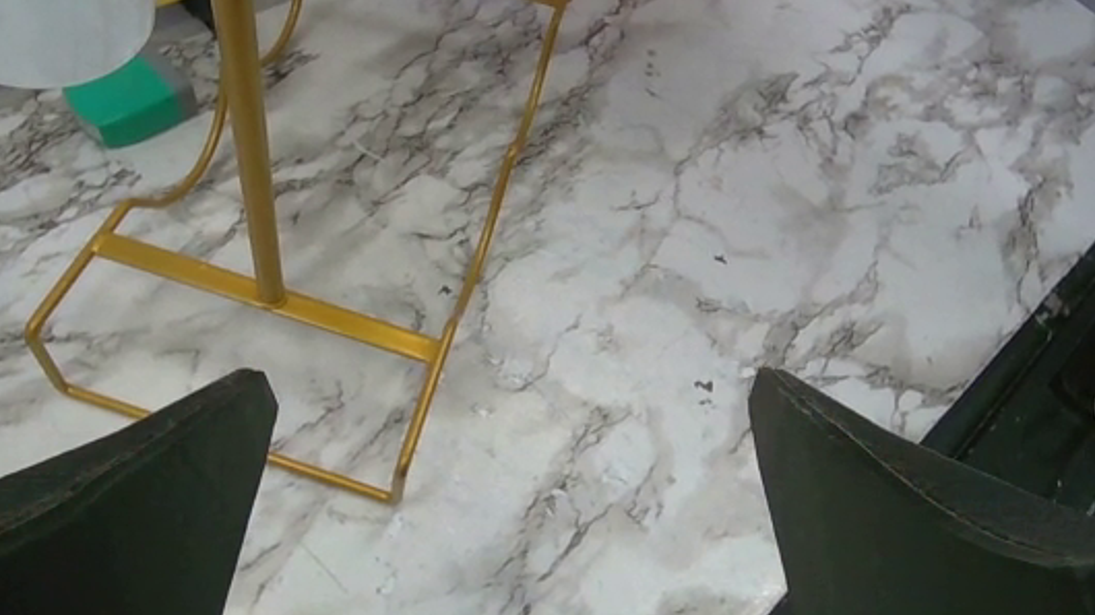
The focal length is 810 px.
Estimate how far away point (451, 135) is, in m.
0.454
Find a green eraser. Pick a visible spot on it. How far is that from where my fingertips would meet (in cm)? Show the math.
Where the fingertips would meet: pixel (511, 389), depth: about 14.9 cm
Green eraser: pixel (143, 100), depth: about 40.3 cm
Forward = object depth - fingertip depth = 40.3 - 14.9 = 25.4 cm
Right of the fingertips: about -19.6 cm
Down from the fingertips: about -11.2 cm
Straight-line distance = sqrt(forward^2 + right^2 + down^2) = sqrt(25.4^2 + (-19.6)^2 + (-11.2)^2) = 34.0 cm
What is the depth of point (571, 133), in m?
0.473
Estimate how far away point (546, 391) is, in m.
0.387
